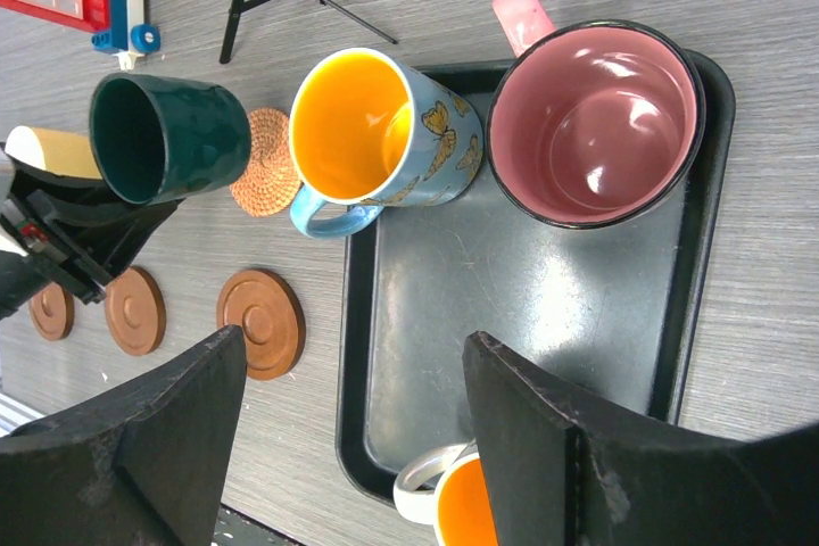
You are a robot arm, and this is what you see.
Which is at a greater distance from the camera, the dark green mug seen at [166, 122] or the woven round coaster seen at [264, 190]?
The woven round coaster

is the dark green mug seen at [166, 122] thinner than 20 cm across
Yes

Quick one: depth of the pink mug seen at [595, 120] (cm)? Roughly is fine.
30 cm

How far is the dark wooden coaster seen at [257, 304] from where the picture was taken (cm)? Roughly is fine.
48 cm

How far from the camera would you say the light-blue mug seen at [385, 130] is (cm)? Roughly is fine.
34 cm

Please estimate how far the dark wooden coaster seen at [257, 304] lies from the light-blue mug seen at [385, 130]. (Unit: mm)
226 mm

